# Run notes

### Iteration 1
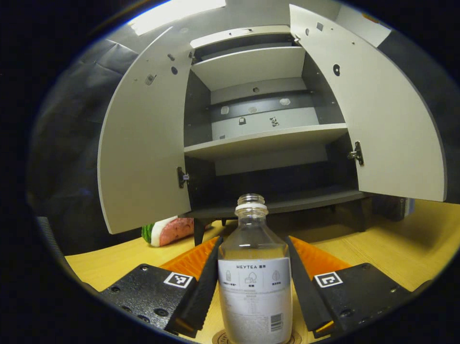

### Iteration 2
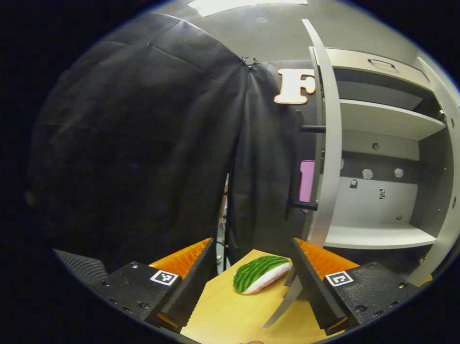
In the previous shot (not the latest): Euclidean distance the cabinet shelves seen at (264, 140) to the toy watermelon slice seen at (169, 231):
42.8 centimeters
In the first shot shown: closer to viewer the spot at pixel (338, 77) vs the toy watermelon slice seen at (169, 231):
the spot at pixel (338, 77)
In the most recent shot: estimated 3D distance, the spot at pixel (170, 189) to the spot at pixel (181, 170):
8.5 centimeters
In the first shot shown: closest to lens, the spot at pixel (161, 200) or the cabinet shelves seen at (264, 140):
the spot at pixel (161, 200)
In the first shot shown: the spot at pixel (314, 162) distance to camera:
51.3 centimeters
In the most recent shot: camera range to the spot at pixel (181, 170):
54.6 centimeters
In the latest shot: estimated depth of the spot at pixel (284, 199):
67.1 centimeters
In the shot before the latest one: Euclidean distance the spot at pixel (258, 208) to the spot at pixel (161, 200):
25.7 centimeters
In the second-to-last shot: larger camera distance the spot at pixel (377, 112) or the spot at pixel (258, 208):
the spot at pixel (377, 112)
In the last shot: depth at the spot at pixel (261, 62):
74.9 centimeters
